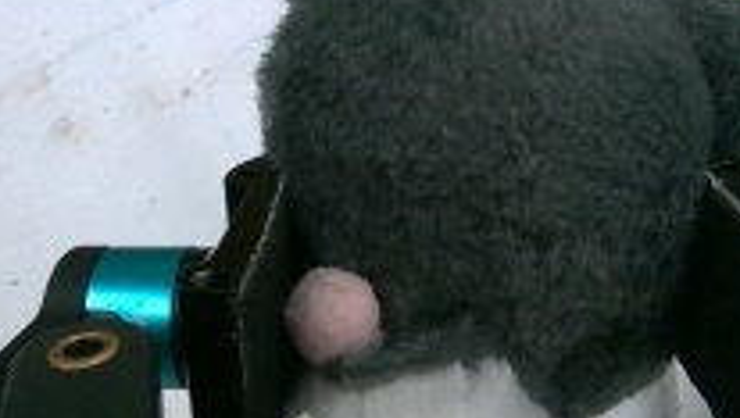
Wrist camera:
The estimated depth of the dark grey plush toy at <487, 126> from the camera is 7cm.
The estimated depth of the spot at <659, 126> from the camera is 7cm.
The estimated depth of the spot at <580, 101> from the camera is 7cm.
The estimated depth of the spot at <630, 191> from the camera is 7cm.
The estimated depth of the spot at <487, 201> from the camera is 7cm.
